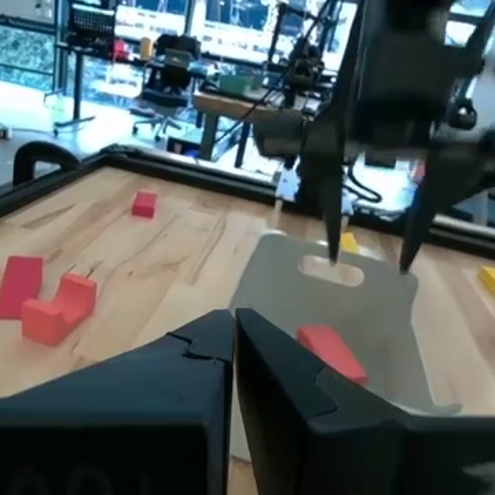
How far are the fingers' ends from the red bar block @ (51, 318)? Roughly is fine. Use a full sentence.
The distance separating the red bar block @ (51, 318) from the fingertips is 254 mm.

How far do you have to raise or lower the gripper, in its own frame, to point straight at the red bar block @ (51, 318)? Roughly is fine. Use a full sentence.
In the end effector's frame, the vertical correction needed to align with the red bar block @ (51, 318) is 105 mm down.

